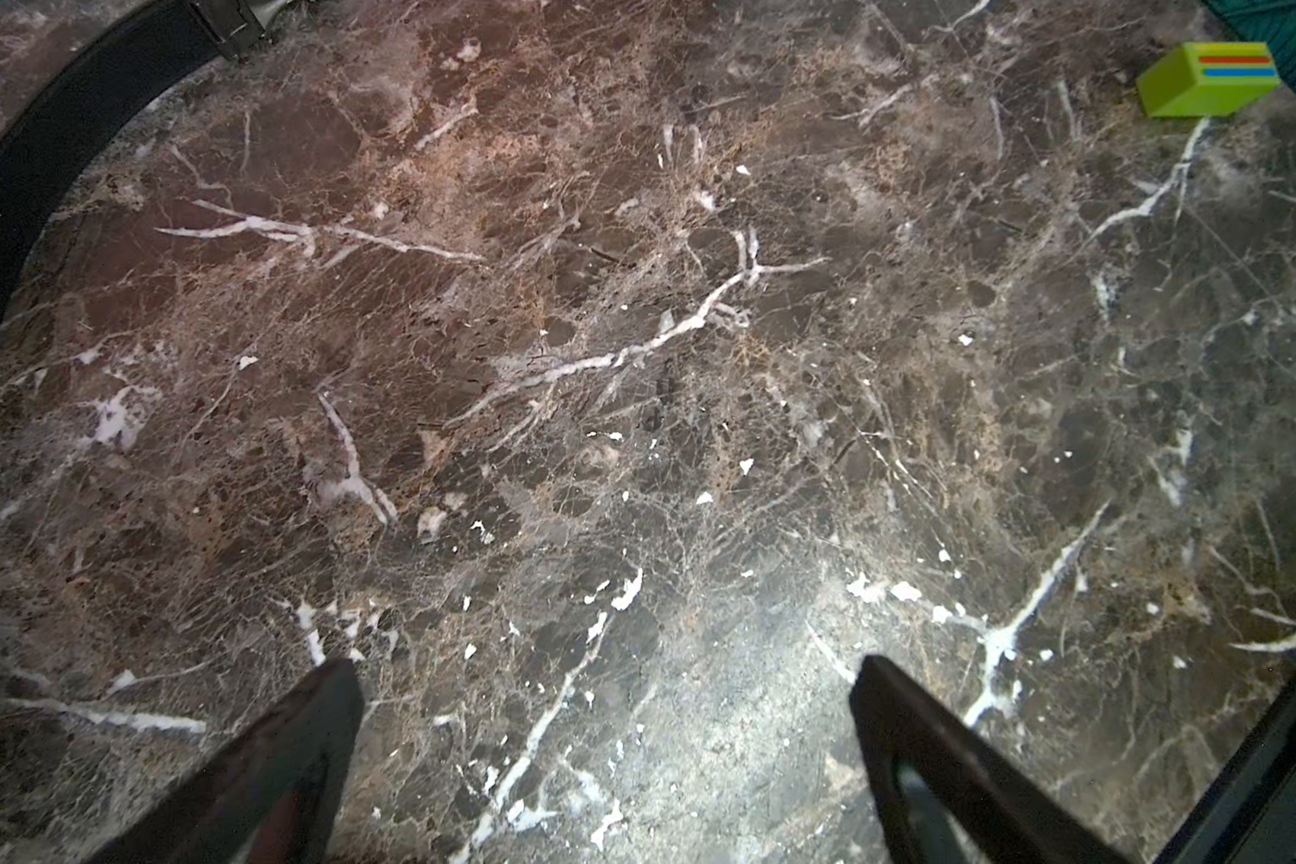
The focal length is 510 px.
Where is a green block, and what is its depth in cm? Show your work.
Pixel: (1204, 81)
Endpoints: (1208, 43), (1208, 116)
Size in the image = 116 - 43 = 73 px
Real size ~ 4.3 cm
Distance = focal length * real size / size in the image = 510 * 4.3 / 73 = 30.0 cm
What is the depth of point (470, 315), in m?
0.277
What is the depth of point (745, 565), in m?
0.262
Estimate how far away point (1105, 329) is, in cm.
30.5
